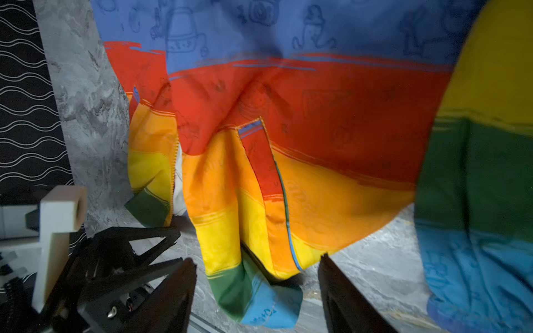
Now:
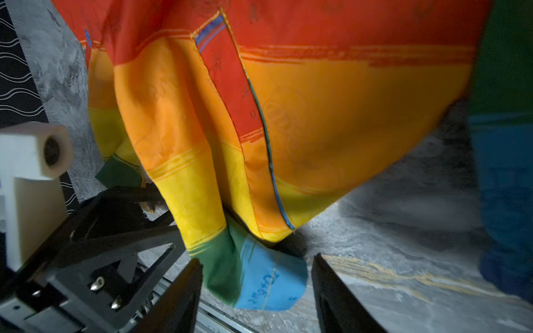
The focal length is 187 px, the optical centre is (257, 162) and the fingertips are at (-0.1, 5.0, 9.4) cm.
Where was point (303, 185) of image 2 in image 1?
[311, 242]
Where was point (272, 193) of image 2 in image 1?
[287, 243]
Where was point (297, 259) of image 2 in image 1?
[298, 292]
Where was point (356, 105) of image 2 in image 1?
[350, 198]
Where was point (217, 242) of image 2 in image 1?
[232, 273]
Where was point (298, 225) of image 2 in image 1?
[305, 268]
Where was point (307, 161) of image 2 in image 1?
[315, 227]
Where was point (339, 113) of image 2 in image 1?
[339, 201]
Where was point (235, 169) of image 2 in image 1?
[257, 218]
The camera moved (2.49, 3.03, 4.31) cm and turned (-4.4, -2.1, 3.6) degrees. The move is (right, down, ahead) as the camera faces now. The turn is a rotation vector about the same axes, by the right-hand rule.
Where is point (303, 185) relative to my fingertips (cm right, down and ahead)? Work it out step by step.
Match in image 1: (311, 242)
Lens distortion: small, but non-square pixels can throw off triangulation
Estimated depth ≈ 9.8 cm
Right of the camera = (x − centre x) × depth / focal length = (303 − 257) × 9.8 / 187 = 2.4 cm
Down from the camera = (y − centre y) × depth / focal length = (185 − 162) × 9.8 / 187 = 1.2 cm
Offset = (right, down, depth) − fingertips = (2.4, 1.2, 9.8) − (-0.1, 5.0, 9.4) = (2.5, -3.8, 0.4) cm
If I closed now, would that point be between the fingertips? no
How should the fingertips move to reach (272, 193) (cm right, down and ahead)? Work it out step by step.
Match in image 1: (287, 243)
Lens distortion: small, but non-square pixels can throw off triangulation
Estimated depth ≈ 11.1 cm
Right of the camera = (x − centre x) × depth / focal length = (272 − 257) × 11.1 / 187 = 0.9 cm
Down from the camera = (y − centre y) × depth / focal length = (193 − 162) × 11.1 / 187 = 1.8 cm
Offset = (right, down, depth) − fingertips = (0.9, 1.8, 11.1) − (-0.1, 5.0, 9.4) = (1.0, -3.2, 1.7) cm
If I closed now, would that point be between the fingertips? no
